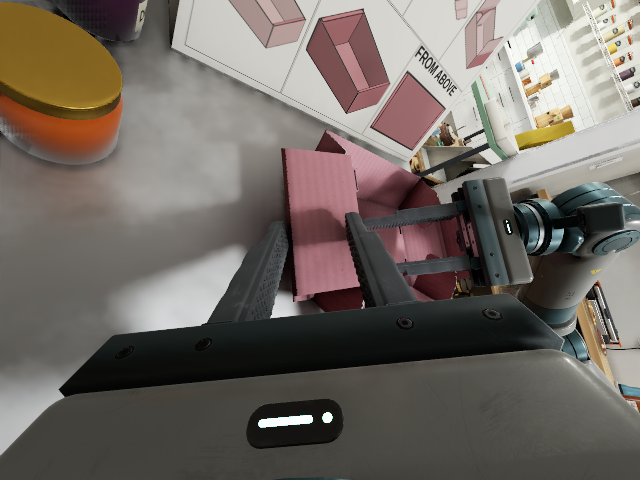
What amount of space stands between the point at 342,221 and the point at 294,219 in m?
0.042

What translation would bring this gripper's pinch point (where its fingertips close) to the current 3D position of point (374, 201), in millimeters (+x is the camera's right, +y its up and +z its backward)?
(87, 51, -173)

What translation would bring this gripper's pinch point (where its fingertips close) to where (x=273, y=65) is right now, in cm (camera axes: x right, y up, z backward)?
(-4.6, 17.7, -5.4)

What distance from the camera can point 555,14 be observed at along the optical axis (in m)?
3.166

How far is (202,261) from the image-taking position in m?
0.197

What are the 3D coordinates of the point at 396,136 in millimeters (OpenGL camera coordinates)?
(132, 179, -429)

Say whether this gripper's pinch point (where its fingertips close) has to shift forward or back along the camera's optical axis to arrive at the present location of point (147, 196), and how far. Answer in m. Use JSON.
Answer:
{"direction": "back", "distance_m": 0.026}

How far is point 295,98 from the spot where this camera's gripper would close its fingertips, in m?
0.188

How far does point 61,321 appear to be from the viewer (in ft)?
0.456

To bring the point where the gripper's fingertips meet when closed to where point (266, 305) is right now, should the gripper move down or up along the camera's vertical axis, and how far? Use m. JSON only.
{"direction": "down", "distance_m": 0.042}

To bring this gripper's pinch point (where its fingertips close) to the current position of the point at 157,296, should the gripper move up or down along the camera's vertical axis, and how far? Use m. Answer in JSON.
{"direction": "down", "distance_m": 0.047}

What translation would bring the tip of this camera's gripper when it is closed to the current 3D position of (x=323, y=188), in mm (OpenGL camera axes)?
(6, 37, -10)

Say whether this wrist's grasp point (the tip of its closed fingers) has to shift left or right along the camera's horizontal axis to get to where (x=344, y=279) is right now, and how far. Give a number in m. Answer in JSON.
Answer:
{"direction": "right", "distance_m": 0.023}

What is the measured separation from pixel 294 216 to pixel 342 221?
4.2cm

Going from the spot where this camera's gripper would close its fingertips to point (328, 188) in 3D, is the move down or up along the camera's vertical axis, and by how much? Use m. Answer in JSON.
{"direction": "up", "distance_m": 0.037}

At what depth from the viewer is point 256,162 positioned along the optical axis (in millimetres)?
255

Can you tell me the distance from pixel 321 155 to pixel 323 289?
0.393ft

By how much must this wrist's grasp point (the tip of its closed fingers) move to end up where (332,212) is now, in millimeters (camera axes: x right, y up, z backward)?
(14, 16, -6)

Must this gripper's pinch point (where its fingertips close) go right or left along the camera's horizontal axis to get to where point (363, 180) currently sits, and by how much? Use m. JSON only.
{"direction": "right", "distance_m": 0.063}

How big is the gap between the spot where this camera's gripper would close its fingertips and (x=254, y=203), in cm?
7.4
